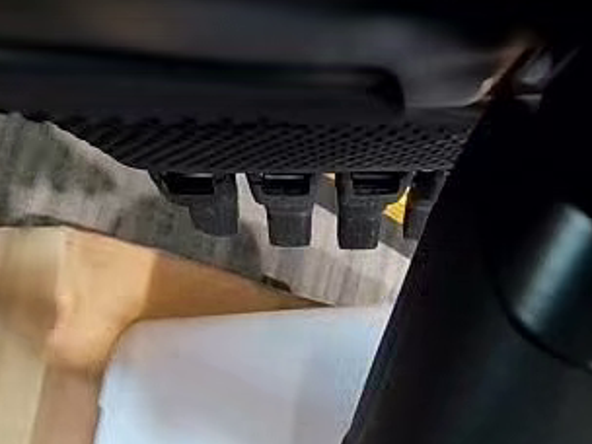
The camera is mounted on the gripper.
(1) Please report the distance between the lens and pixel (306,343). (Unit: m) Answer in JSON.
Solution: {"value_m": 0.31}
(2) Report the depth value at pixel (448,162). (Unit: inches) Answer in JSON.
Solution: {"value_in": 4}
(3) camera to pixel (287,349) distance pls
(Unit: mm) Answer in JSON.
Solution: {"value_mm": 321}
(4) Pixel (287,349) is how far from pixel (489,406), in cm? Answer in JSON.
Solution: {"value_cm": 26}
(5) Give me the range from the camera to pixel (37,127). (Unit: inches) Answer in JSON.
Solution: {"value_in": 23}
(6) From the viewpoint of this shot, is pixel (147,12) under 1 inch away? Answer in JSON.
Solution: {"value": false}
